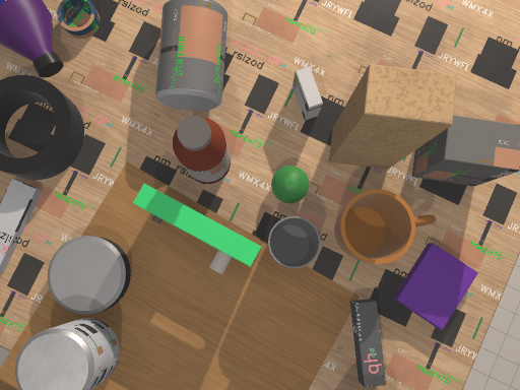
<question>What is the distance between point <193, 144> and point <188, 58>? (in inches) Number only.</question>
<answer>5.5</answer>
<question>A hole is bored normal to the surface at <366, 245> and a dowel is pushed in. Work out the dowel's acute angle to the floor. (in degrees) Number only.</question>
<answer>90</answer>
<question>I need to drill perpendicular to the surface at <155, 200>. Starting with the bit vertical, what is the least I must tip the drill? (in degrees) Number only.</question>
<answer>0</answer>
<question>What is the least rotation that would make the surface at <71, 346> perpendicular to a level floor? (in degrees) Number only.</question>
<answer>90</answer>
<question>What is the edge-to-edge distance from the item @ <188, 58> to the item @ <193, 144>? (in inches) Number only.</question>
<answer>1.3</answer>
